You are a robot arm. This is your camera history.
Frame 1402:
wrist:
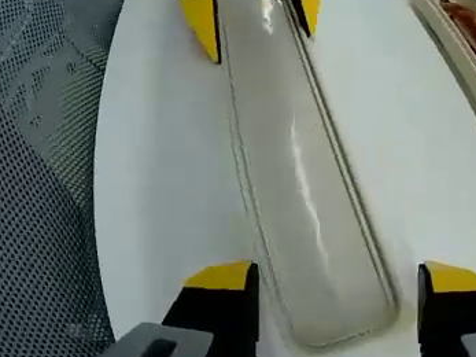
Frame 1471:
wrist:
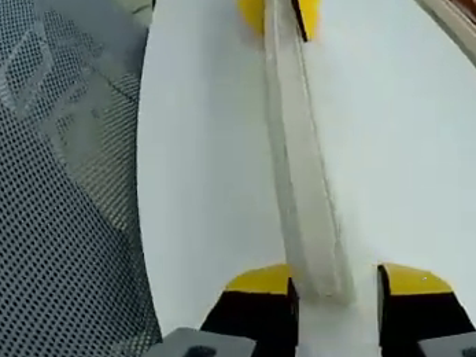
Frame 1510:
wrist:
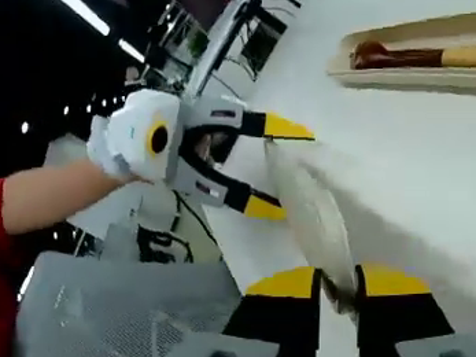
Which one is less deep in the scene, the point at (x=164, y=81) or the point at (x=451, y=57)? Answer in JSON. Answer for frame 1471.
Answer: {"result": "point at (x=451, y=57)"}
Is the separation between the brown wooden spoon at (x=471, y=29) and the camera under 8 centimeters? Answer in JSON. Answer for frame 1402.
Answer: {"result": false}
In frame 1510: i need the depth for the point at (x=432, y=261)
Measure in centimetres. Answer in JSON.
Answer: {"result_cm": 12.6}
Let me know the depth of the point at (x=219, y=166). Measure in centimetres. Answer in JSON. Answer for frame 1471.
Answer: {"result_cm": 17.3}
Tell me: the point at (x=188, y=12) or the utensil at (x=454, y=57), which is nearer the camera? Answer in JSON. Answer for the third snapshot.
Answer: {"result": "utensil at (x=454, y=57)"}
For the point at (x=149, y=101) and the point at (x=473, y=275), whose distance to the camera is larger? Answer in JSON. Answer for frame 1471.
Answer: {"result": "point at (x=149, y=101)"}
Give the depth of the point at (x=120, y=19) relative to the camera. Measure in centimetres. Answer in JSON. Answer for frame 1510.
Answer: {"result_cm": 358.9}
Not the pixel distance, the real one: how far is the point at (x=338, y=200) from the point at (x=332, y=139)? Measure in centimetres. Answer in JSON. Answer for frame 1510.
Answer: {"result_cm": 6.9}
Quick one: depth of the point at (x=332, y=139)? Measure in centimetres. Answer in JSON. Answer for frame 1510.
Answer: {"result_cm": 26.1}
